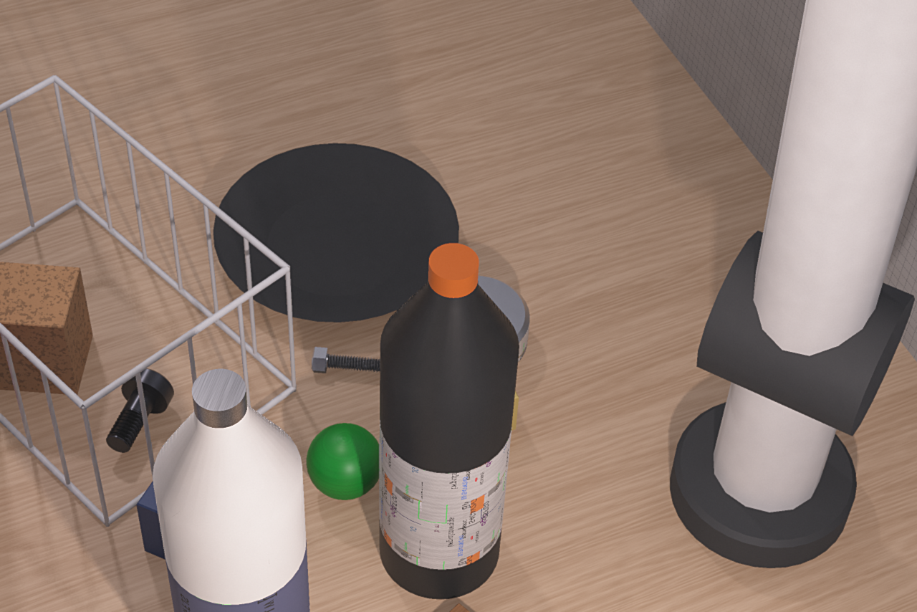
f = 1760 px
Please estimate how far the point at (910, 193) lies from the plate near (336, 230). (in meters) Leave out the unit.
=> 0.47
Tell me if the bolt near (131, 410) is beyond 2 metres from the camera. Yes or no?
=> No.
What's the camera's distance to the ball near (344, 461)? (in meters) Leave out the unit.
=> 1.27
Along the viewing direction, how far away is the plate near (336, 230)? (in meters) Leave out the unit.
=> 1.49
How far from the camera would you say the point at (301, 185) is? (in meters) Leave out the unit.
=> 1.51
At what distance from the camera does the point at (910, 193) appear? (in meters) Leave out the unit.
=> 1.36
